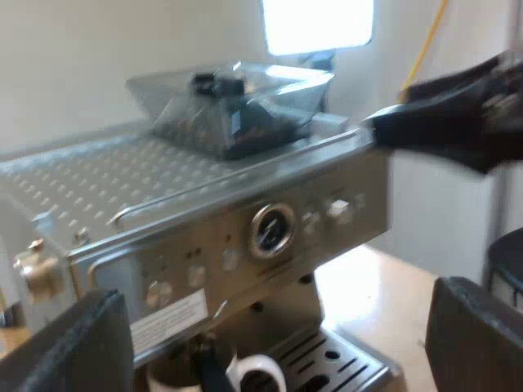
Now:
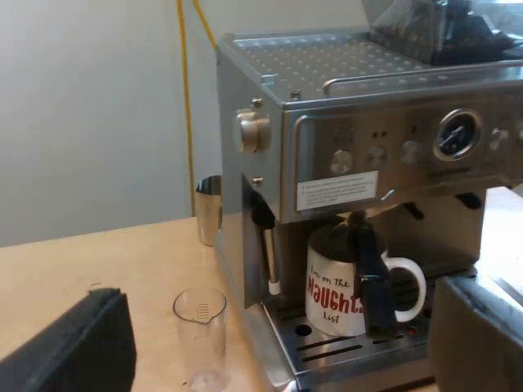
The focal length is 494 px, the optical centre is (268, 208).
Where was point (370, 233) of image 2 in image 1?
[211, 353]
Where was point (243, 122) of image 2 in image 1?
[25, 270]
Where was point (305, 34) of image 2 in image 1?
[85, 142]
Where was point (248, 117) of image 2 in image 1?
[31, 261]
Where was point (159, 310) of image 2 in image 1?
out of view
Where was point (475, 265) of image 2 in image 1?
[322, 326]
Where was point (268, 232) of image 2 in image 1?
hidden
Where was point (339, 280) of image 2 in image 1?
out of view
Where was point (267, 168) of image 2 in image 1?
hidden
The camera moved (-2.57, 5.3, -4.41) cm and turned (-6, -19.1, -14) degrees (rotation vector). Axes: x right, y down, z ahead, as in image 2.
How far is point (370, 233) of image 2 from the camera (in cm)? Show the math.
Match in image 1: (211, 353)
Lens distortion: small
Without the rotation = (211, 353) rotated by (6, 19.1, 14) degrees = (348, 301)
Parallax in y = 301 − 233 = 68 px
Pixels from centre = 301 − 208 = 93 px
Depth = (focal length × move down − pixels from centre × move ahead) / parallax = (494 × 5.3 − 93 × (-4.41)) / 68 = (2618.2 − (-410.13)) / 68 = 3028.33 / 68 = 44.5 cm
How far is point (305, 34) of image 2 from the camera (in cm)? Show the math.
Match in image 1: (85, 142)
Lens distortion: small
Without the rotation = (85, 142) rotated by (6, 19.1, 14) degrees = (280, 72)
Parallax in y = 72 − 34 = 38 px
Pixels from centre = 72 − 208 = -136 px
Depth = (focal length × move down − pixels from centre × move ahead) / parallax = (494 × 5.3 − (-136) × (-4.41)) / 38 = (2618.2 − 599.76) / 38 = 2018.44 / 38 = 53.1 cm
